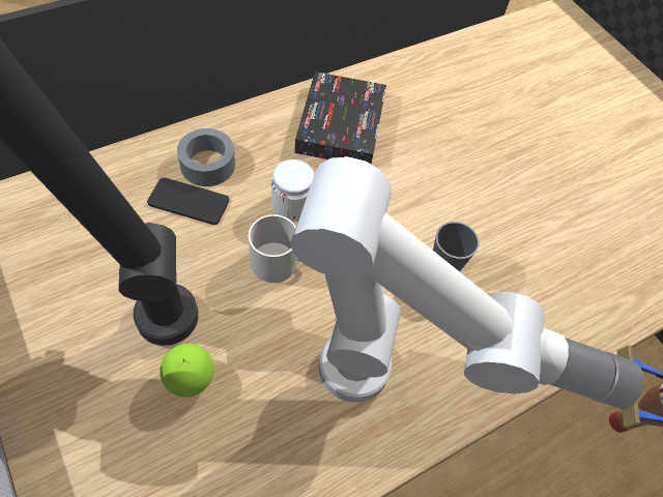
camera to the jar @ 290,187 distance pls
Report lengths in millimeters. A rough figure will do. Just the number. 1099
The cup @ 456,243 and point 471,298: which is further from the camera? cup @ 456,243
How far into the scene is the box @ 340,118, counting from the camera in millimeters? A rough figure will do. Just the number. 1268
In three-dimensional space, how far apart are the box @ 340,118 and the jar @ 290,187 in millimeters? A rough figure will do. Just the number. 253
